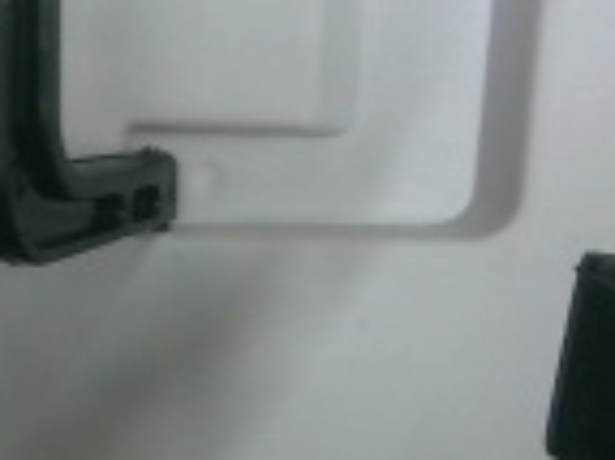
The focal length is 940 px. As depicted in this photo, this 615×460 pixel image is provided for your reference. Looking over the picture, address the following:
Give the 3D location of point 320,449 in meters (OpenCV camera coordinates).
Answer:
(0.002, 0.034, 0.146)

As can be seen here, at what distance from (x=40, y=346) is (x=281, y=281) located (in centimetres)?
3.7

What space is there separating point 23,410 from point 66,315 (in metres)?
0.02

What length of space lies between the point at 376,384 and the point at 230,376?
0.90 inches

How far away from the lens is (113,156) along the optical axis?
0.12 metres

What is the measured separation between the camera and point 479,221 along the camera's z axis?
0.15 m

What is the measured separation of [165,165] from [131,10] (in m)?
0.02

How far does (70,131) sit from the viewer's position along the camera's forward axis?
13.1 cm

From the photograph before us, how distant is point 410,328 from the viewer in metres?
0.15

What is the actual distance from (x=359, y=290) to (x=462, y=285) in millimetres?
16

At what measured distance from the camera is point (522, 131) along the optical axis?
0.485 feet

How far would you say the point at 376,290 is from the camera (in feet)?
0.48

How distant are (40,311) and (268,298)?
34 millimetres

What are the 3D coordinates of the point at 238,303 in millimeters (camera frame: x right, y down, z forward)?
(-11, 11, 140)

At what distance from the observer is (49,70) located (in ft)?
0.30

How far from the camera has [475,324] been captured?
0.15 meters

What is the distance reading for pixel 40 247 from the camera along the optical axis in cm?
9.9

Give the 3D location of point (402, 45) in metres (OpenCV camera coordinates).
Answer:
(0.013, -0.027, 0.144)
